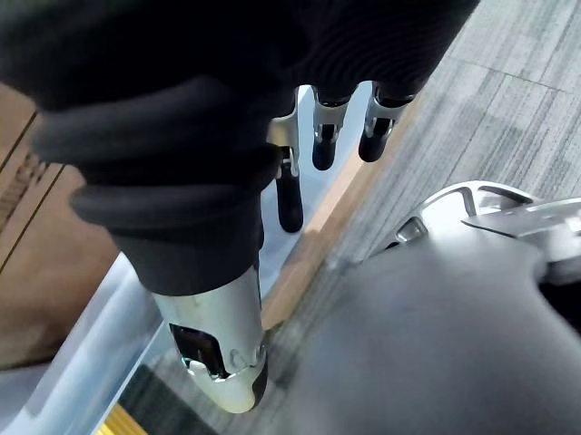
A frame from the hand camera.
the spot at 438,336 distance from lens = 12 centimetres.
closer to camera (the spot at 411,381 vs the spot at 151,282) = The spot at 151,282.
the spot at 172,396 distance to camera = 60 centimetres.
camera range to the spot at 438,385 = 10 centimetres.
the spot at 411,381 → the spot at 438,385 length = 1 centimetre.
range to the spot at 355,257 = 56 centimetres.
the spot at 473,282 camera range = 14 centimetres.
